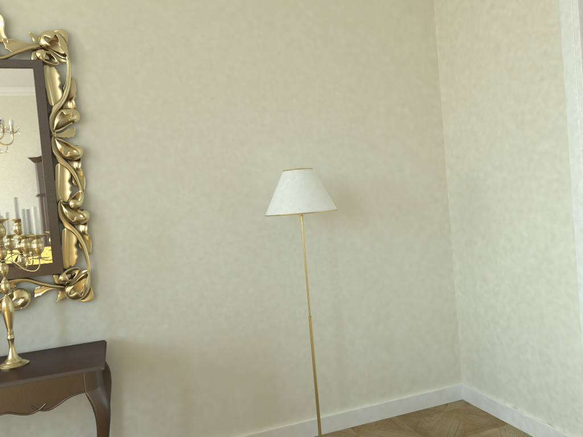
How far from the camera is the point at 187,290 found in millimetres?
2741

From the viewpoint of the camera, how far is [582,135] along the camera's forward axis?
7.56 feet

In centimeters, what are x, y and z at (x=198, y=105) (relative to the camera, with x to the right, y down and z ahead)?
(-51, -62, 276)

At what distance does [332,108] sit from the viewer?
9.91ft

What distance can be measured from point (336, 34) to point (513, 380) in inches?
89.0

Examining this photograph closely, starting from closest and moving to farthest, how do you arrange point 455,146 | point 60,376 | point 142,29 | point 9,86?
point 60,376 → point 9,86 → point 142,29 → point 455,146

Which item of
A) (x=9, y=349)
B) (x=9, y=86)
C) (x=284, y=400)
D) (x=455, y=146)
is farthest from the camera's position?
(x=455, y=146)

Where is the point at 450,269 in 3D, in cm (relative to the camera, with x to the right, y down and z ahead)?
(104, 33, 330)

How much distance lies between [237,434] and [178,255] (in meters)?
1.06

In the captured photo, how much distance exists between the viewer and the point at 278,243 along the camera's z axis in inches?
115

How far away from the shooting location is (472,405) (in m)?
3.21

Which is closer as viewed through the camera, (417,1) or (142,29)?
(142,29)

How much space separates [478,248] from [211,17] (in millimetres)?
2057

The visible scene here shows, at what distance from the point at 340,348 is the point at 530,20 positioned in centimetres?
206

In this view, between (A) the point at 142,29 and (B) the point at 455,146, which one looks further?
(B) the point at 455,146

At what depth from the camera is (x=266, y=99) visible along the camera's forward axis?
2.88 metres

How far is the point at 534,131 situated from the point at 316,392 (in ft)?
5.75

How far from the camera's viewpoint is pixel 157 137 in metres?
2.69

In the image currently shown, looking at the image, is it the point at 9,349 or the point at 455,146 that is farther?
the point at 455,146

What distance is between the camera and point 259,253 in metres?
2.88

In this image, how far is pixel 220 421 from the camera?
2.81m

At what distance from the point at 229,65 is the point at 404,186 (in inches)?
51.2

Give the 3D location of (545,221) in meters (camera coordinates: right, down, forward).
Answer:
(1.29, 0.01, 2.57)
